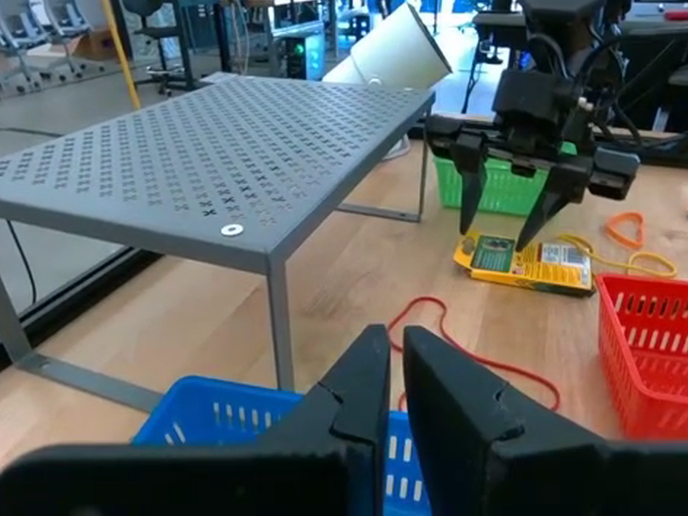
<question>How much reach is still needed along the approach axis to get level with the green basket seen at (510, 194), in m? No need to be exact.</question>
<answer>About 0.40 m.</answer>
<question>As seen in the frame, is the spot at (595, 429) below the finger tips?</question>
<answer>Yes.</answer>
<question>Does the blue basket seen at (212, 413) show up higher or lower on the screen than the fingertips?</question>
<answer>Lower.</answer>
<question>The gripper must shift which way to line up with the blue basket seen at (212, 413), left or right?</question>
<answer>Left.</answer>
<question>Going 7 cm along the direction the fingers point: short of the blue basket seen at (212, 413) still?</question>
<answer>Yes.</answer>
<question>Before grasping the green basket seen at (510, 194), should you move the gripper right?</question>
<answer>Yes.</answer>
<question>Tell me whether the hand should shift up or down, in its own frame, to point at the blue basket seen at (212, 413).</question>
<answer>Down.</answer>
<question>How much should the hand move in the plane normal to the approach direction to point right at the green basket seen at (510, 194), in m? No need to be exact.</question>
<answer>Right by 0.16 m, down by 0.05 m.</answer>
